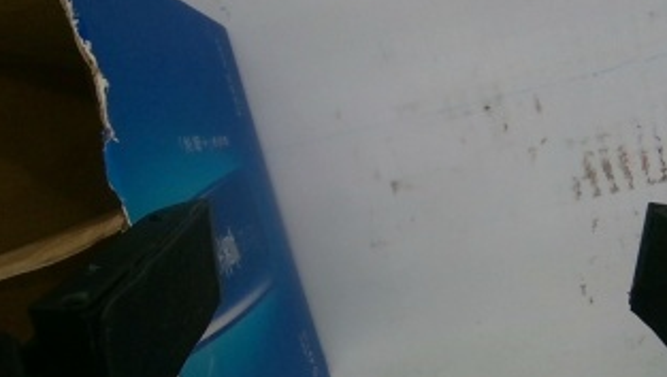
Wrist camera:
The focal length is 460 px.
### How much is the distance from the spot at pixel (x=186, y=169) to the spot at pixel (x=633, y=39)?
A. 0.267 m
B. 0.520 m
A

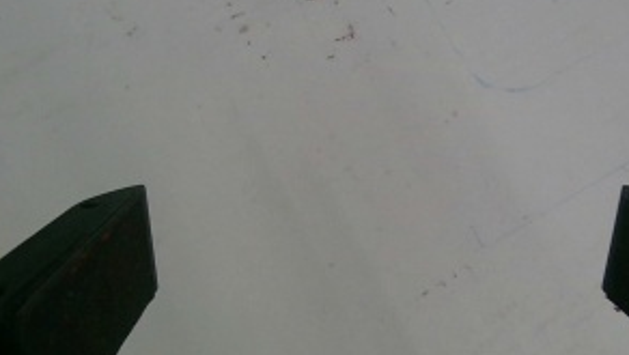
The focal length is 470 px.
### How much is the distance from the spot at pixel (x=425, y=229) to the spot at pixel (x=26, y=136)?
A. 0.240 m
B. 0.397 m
A

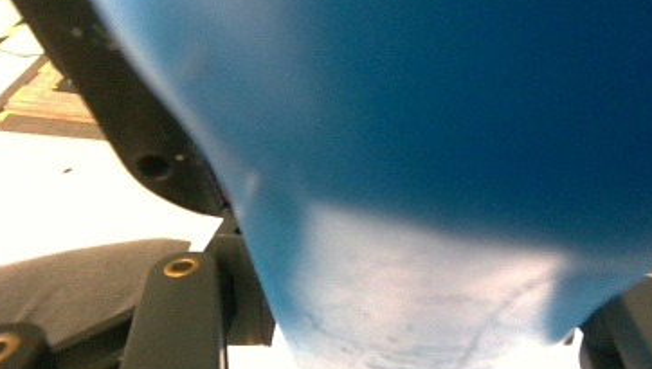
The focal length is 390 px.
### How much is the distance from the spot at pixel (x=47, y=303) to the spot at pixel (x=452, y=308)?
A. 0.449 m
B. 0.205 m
A

